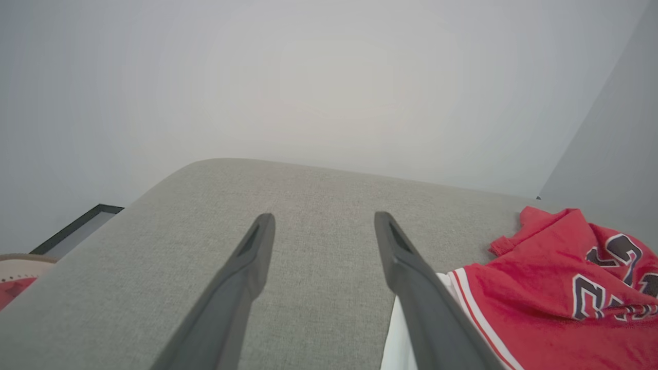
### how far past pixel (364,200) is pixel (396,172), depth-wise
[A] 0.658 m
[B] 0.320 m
[B]

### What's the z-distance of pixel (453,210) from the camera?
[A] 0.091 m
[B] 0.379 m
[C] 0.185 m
[B]

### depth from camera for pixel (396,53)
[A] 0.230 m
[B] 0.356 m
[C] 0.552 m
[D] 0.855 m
[C]

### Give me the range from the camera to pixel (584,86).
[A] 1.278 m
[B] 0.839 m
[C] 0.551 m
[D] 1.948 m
[C]

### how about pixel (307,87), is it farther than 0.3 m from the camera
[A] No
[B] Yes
[B]

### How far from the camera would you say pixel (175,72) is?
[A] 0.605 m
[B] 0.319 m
[A]

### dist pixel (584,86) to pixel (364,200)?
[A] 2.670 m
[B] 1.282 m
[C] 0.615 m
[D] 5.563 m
[C]

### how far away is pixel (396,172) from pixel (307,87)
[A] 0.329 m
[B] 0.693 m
[A]

